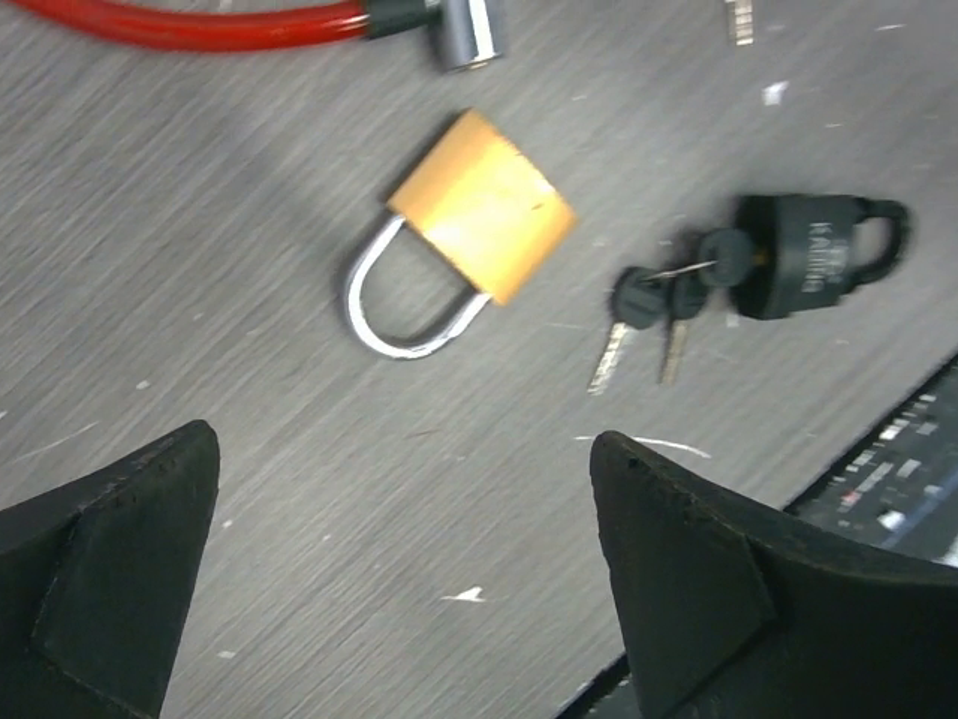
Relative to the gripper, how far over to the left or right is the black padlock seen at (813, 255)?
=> Right 18.4 cm
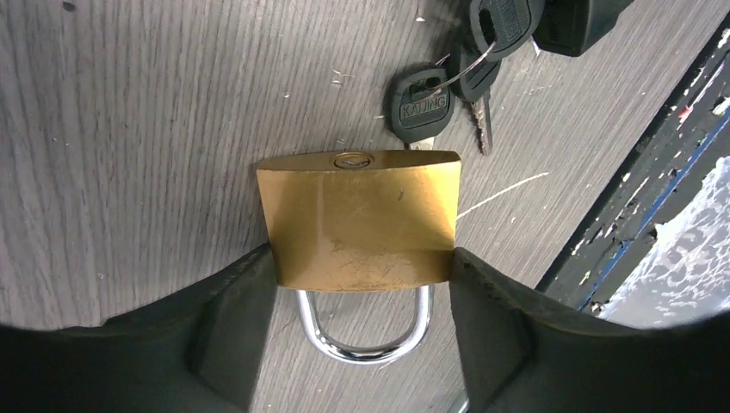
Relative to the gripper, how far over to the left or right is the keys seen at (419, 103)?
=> Right 2.2 cm
